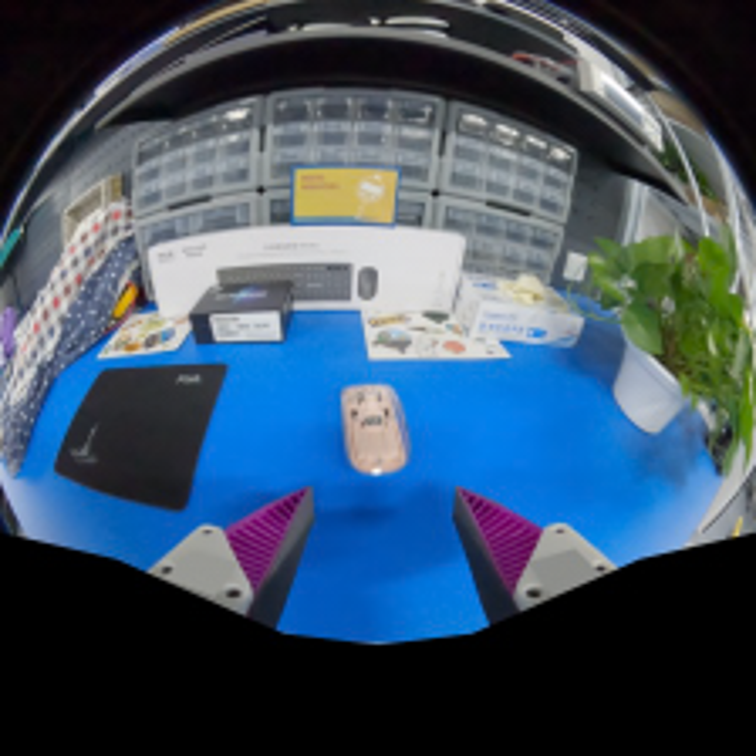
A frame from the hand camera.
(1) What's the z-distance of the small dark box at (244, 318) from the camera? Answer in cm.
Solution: 36.6
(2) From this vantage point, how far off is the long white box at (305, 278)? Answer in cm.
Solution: 43.2
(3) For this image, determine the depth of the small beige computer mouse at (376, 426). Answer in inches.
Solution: 10.7
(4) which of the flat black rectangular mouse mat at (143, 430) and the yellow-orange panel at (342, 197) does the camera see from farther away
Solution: yellow-orange panel
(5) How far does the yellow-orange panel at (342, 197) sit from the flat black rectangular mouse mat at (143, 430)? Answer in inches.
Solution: 15.5
